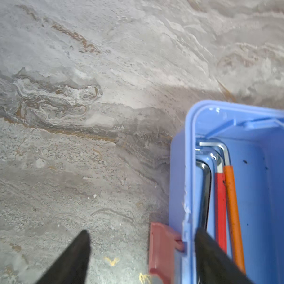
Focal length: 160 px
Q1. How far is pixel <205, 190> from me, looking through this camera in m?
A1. approx. 0.199 m

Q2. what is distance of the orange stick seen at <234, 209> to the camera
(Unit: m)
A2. approx. 0.191 m

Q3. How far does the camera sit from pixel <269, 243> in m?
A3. approx. 0.197 m

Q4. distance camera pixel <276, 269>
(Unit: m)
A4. approx. 0.190 m

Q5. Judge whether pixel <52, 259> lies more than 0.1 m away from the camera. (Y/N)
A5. Y

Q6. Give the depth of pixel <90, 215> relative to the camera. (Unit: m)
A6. approx. 0.177 m

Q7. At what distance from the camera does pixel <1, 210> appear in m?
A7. approx. 0.167 m

